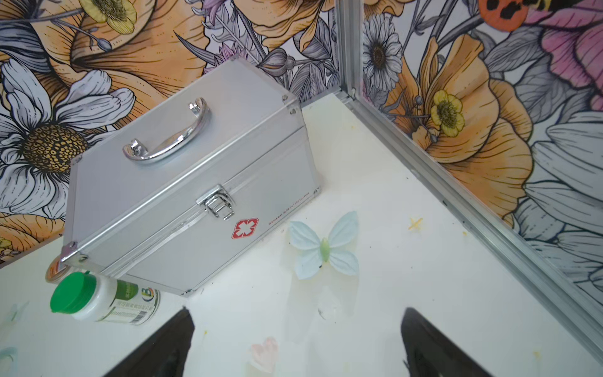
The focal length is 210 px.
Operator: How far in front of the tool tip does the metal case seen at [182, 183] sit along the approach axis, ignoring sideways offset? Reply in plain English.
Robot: Only counting the approach direction, the metal case is forward of the fingertip plane by 12 centimeters.
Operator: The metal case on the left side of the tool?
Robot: Yes
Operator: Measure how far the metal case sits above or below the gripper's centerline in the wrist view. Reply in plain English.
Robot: To bring the jaws onto the metal case vertically in the wrist view, the gripper should travel 1 centimeter up.
